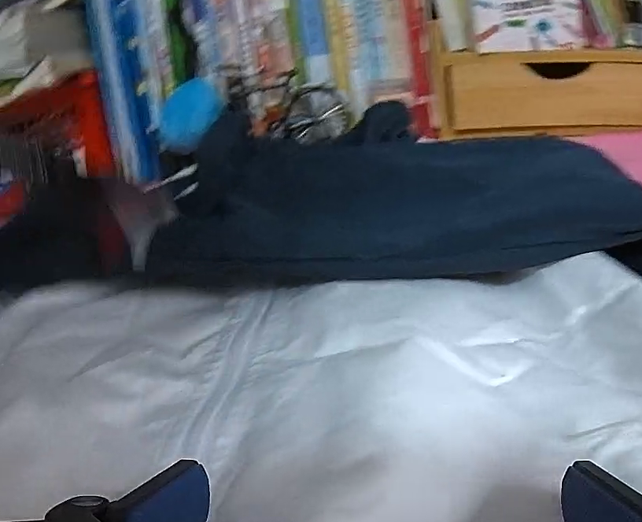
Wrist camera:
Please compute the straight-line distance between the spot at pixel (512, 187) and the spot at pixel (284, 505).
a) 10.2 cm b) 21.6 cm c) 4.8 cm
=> b)
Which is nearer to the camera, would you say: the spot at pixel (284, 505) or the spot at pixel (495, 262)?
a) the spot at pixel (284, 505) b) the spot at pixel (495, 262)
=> a)
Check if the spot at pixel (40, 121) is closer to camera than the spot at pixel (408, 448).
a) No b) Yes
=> a)
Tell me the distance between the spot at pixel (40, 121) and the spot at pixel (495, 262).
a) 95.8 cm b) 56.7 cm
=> b)
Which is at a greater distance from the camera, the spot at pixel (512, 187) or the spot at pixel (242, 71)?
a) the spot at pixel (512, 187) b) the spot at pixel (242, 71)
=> b)
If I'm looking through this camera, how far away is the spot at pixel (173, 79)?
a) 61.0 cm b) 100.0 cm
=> a)
